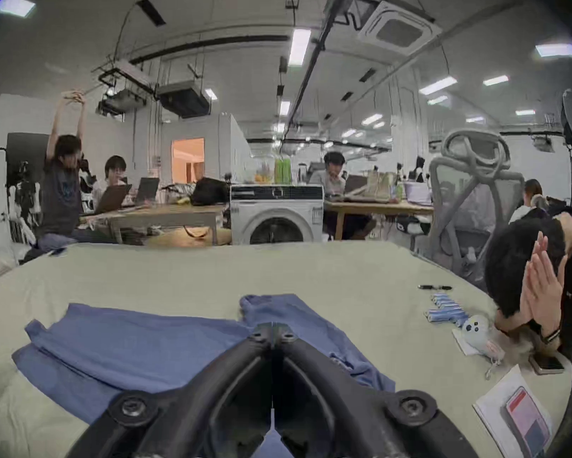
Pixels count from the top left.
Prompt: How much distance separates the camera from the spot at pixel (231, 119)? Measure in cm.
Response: 553

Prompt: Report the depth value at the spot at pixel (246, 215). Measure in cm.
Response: 122

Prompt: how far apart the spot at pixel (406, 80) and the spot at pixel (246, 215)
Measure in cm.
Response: 727

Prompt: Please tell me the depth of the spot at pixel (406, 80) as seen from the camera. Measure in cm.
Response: 469

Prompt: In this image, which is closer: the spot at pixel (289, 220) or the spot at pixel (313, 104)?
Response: spot at pixel (289, 220)

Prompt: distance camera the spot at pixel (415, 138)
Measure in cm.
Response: 516

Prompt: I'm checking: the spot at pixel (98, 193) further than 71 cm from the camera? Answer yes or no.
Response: yes

